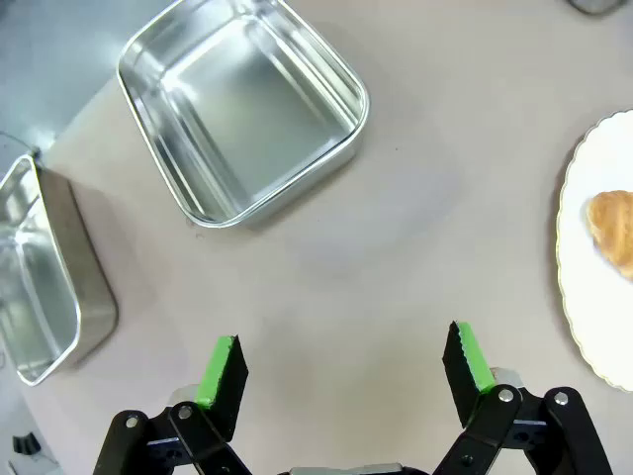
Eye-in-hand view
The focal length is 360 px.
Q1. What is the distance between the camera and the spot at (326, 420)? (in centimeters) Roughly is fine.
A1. It's 23 centimeters away.

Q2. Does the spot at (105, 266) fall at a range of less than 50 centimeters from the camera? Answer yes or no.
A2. yes

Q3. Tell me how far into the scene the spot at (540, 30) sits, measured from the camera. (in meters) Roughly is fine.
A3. 0.22 meters, roughly.

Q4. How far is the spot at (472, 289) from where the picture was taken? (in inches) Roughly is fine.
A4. Maybe 9 inches.

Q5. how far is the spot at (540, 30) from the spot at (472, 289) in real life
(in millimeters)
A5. It's about 229 millimeters.

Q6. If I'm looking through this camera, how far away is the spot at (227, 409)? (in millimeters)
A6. 110 millimeters.

